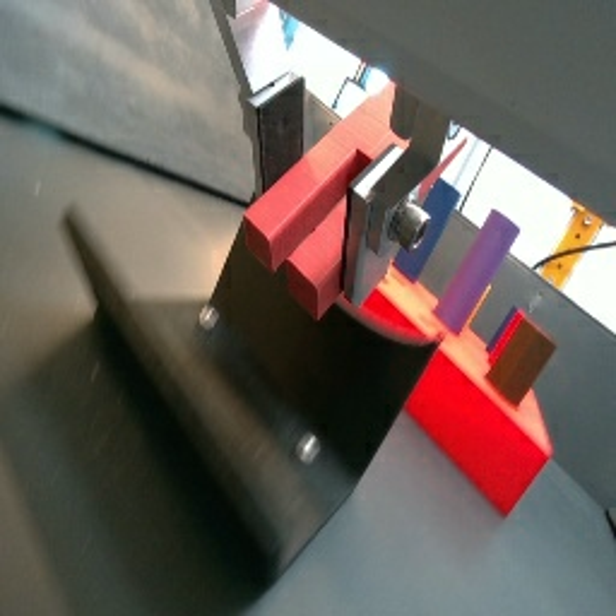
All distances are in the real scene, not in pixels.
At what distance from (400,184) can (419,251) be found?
38.6cm

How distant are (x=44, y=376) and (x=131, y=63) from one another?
0.960 ft

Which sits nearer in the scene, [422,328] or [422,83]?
[422,83]

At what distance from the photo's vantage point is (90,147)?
0.310 m

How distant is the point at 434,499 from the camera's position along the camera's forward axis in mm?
237

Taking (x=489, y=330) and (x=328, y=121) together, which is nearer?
(x=489, y=330)

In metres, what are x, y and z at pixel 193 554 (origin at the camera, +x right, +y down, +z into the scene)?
(-0.034, 0.059, 0.120)

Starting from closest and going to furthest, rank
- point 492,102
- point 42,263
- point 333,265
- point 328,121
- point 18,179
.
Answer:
1. point 492,102
2. point 333,265
3. point 42,263
4. point 18,179
5. point 328,121

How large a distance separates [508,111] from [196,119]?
406 mm

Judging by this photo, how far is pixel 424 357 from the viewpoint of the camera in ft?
0.563

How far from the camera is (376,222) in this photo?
10.7cm

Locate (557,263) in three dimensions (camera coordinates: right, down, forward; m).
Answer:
(0.390, -0.051, 0.566)

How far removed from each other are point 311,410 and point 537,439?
7.43 inches

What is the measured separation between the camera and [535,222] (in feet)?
5.540

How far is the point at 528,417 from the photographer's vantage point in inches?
12.14

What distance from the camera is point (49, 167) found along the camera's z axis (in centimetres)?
24.5

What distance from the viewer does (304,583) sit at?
136 millimetres

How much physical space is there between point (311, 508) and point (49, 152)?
0.254 meters

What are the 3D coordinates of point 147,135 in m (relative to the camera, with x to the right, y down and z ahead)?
(-0.145, -0.122, 0.353)

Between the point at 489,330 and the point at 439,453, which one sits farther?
the point at 489,330

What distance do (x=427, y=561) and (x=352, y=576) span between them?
0.057 meters

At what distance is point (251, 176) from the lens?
491 millimetres

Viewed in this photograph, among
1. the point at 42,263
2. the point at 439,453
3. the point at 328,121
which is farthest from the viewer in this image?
the point at 328,121
